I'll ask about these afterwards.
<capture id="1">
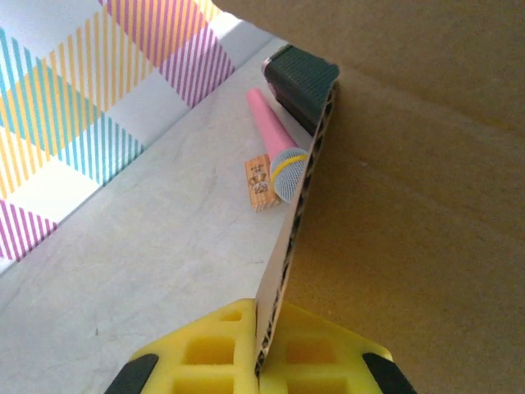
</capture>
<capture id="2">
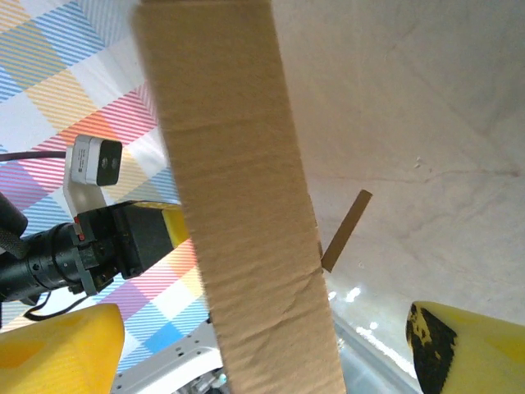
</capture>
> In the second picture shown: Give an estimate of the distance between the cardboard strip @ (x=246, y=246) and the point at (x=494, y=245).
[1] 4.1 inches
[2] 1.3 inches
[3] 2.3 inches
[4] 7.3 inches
1
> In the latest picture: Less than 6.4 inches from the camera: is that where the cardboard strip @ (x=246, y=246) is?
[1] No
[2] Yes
2
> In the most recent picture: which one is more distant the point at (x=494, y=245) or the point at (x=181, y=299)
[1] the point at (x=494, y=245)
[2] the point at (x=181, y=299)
2
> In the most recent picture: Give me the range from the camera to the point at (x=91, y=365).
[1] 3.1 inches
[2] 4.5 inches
1
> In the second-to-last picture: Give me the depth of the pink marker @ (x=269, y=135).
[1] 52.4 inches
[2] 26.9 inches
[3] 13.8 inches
3
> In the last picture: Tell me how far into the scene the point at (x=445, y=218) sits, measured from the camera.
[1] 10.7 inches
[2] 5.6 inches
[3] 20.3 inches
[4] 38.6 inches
2
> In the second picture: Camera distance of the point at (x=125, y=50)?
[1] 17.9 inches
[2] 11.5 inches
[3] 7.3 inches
1
